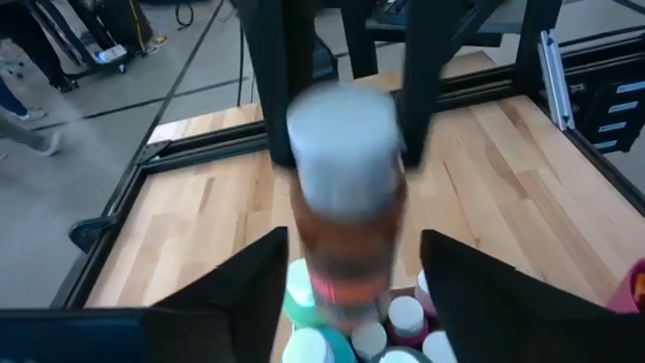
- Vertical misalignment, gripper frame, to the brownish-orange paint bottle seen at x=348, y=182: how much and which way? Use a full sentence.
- The gripper-frame vertical offset from the gripper line to the brownish-orange paint bottle comes out to 1.3 inches up.
